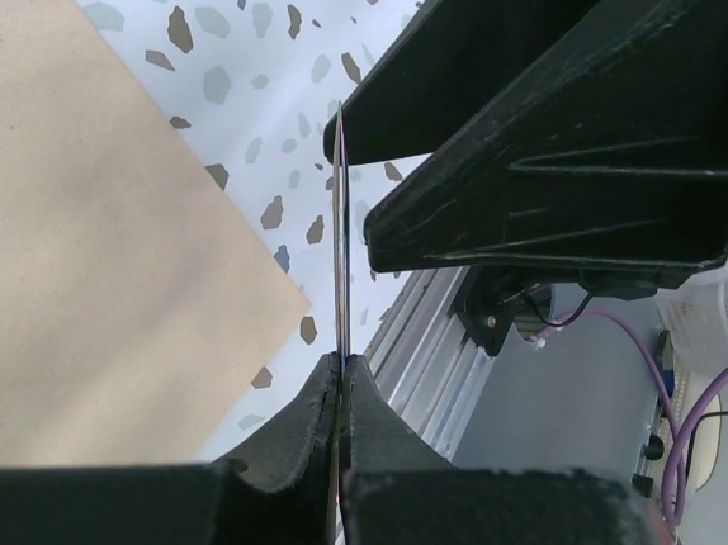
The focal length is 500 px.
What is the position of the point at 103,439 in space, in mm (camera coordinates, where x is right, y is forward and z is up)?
(-106, 200, -68)

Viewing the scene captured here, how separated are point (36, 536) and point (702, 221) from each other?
5.13 inches

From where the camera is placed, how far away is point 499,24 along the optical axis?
0.142 metres

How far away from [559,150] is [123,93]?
0.186 metres

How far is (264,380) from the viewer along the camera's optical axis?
0.260 meters

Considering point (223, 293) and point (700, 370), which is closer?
point (223, 293)

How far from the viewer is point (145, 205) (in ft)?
0.706

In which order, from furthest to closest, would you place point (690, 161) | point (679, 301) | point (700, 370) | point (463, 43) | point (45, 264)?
point (700, 370) → point (679, 301) → point (45, 264) → point (463, 43) → point (690, 161)

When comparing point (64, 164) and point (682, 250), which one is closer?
point (682, 250)

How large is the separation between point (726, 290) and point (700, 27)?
738 millimetres

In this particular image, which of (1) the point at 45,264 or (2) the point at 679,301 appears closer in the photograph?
(1) the point at 45,264

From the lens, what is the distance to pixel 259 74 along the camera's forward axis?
0.263 m

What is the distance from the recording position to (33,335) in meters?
0.184

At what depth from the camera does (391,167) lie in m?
0.339

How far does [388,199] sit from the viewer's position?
0.359 ft

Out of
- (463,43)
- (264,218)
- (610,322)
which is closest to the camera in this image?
(463,43)

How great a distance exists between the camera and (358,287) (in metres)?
0.312

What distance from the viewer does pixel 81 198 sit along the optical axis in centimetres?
19.7

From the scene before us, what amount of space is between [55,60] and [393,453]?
0.661 feet

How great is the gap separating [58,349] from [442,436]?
26.4cm

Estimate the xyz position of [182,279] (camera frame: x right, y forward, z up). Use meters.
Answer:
(-0.083, 0.226, -0.003)

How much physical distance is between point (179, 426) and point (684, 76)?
223 millimetres

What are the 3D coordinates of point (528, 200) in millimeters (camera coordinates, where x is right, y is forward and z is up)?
(36, 108, 16)
